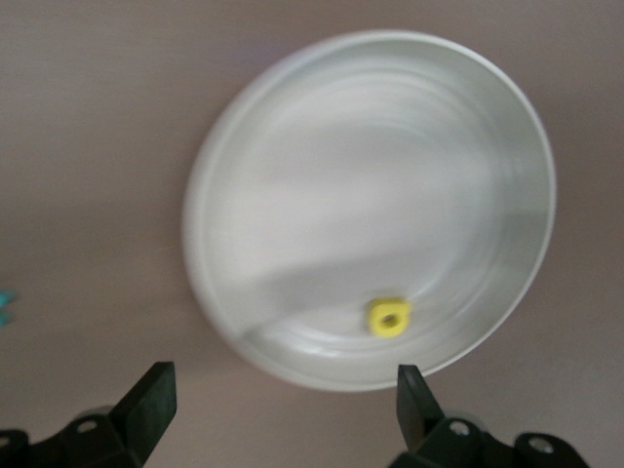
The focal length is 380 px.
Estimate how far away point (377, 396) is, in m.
0.271
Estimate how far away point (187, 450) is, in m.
0.266
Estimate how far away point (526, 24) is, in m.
0.197
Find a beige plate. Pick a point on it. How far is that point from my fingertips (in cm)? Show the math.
Where the fingertips would meet: at (289, 372), depth ≈ 16.4 cm
Beige plate: at (244, 176), depth ≈ 19.3 cm
Ahead = object depth - fingertip depth = 19.3 - 16.4 = 2.9 cm
Right of the fingertips ≈ -2.5 cm
Down from the fingertips ≈ -9.0 cm
Total distance = √(ahead² + right² + down²) = √(2.9² + (-2.5)² + (-9.0)²) = 9.8 cm
